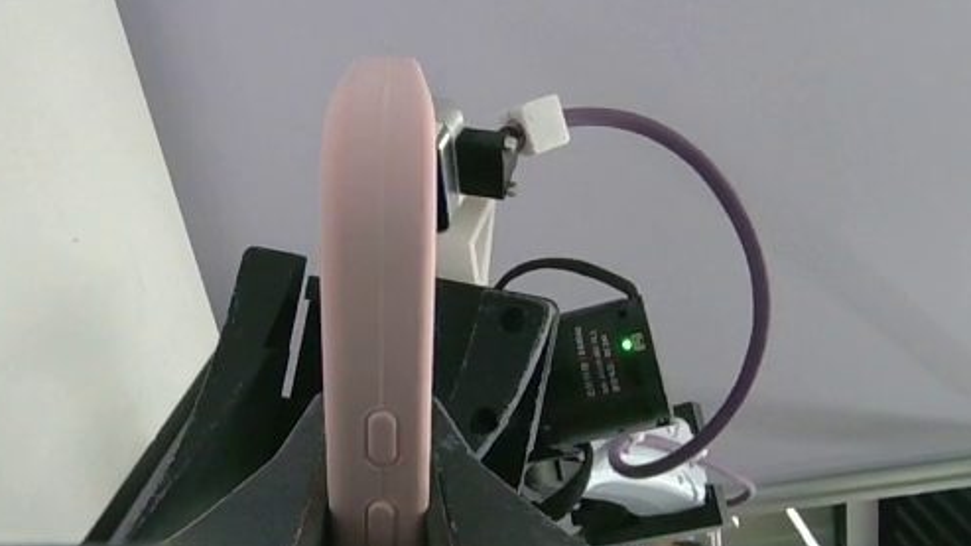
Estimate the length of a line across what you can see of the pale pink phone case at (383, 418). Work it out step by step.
True span ≈ 1.1 cm
Opposite edges: (324, 417), (430, 420)
Apparent span = √((430 - 324)² + (420 - 417)²) = 106 px
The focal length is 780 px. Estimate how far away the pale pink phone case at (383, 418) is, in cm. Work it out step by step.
Distance = focal length × true span / apparent span = 780 × 1.1 / 106 = 8.1 cm
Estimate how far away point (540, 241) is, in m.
0.842
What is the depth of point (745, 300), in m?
0.851
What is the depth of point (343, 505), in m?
0.086
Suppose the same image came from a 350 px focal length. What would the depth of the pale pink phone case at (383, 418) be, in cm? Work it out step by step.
Distance = focal length × true span / apparent span = 350 × 1.1 / 106 = 3.6 cm
